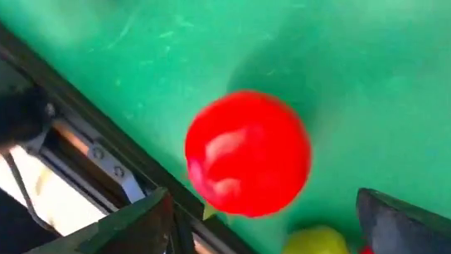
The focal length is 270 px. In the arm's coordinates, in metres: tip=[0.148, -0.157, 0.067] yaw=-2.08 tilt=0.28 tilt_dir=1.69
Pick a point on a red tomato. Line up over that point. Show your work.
Red tomato: pixel (248, 153)
Going straight down, the gripper lands at: (272, 176)
Gap right in the picture ~ -0.011 m
Gap up in the picture ~ 0.010 m
Picture right, in the arm's axes = (cos(yaw), sin(yaw)) = (cos(-2.08), sin(-2.08)) = (-0.487, -0.873)
Picture up, in the arm's axes = (-sin(yaw), cos(yaw)) = (0.873, -0.487)
Move = gap right * picture right + gap up * picture up = -0.011 * (-0.487, -0.873) + 0.010 * (0.873, -0.487) = (0.014, 0.005) m
Target = tip + move = (0.148, -0.157) + (0.014, 0.005) = (0.162, -0.152) m
Distance to move = sqrt(0.014**2 + 0.005**2) = 0.015 m
Lined up before the move (within 0.02 m)? 0.015 < 0.02, so yes
